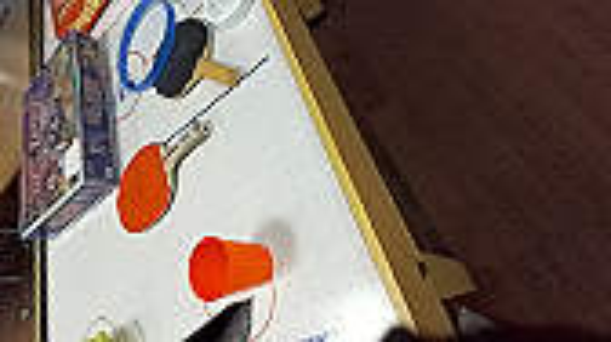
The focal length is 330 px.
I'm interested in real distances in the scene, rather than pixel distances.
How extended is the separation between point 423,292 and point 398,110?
0.906 metres

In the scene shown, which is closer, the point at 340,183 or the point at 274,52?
the point at 340,183

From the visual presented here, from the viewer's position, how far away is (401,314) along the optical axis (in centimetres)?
29.8

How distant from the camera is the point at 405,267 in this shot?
351mm

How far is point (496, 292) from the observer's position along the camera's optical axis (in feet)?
2.973

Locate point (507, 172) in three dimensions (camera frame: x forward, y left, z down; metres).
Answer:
(0.948, -0.585, 0.005)

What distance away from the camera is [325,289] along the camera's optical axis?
1.175 feet

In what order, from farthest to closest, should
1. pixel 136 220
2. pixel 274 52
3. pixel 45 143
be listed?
pixel 45 143, pixel 136 220, pixel 274 52

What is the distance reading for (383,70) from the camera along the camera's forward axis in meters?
1.234

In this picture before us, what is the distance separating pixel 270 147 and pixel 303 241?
0.136m

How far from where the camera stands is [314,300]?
363mm

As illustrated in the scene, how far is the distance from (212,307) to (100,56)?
651 mm

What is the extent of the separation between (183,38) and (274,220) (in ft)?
1.261

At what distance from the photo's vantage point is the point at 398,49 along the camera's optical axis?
1.218m

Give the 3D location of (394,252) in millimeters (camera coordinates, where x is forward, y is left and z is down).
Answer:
(344, -94, 86)

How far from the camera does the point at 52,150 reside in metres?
0.681

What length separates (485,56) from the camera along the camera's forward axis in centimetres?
104.0

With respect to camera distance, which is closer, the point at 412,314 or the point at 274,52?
the point at 412,314

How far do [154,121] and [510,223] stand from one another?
3.088 ft

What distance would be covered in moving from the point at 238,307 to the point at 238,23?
0.514 metres

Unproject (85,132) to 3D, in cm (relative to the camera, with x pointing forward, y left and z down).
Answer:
(62.9, 42.0, -7.3)

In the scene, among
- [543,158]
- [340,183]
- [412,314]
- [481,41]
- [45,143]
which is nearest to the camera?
[412,314]
